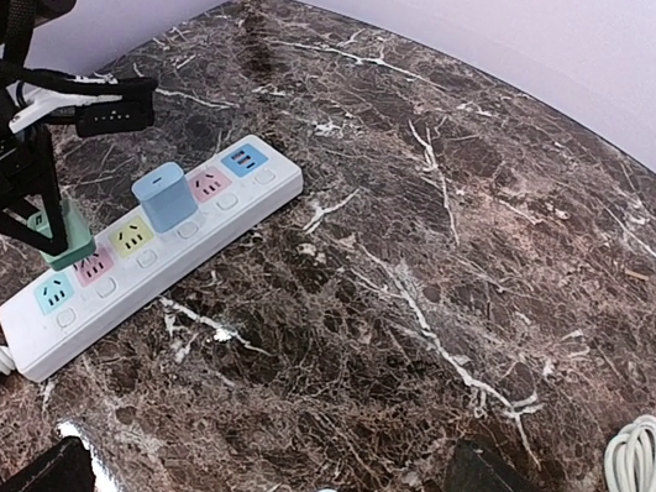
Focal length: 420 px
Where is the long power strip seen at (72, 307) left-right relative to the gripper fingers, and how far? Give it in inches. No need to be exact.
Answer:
Left: 6 in
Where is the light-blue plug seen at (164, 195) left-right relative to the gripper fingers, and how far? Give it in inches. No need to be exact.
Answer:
Left: 3 in
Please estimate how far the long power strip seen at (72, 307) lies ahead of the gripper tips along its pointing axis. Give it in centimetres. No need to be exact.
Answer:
21 cm
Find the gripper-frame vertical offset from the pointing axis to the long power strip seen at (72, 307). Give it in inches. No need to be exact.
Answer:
Down: 4 in
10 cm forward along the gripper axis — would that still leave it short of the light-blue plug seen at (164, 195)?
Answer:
Yes
